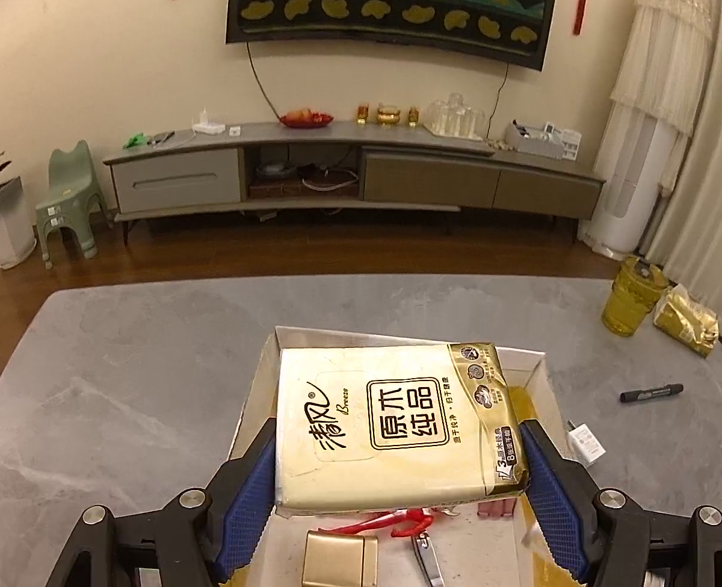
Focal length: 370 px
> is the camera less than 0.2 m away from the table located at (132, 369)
nope
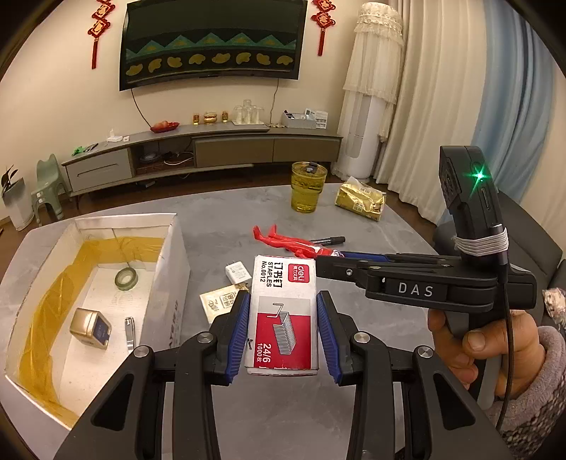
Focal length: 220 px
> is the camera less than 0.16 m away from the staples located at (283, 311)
yep
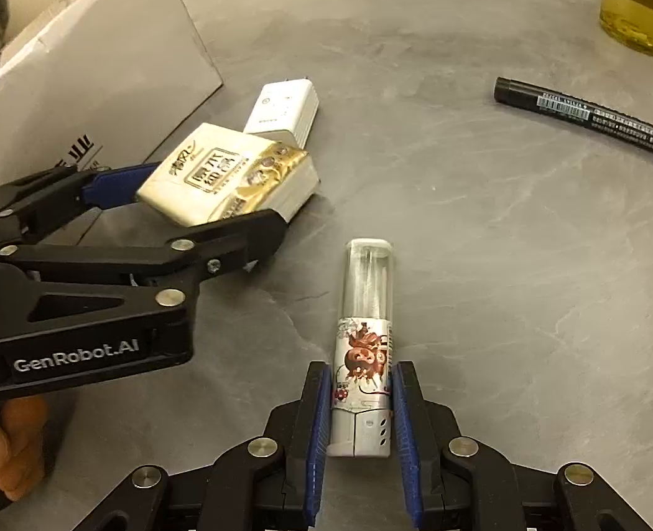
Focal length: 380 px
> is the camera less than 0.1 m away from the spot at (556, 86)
nope
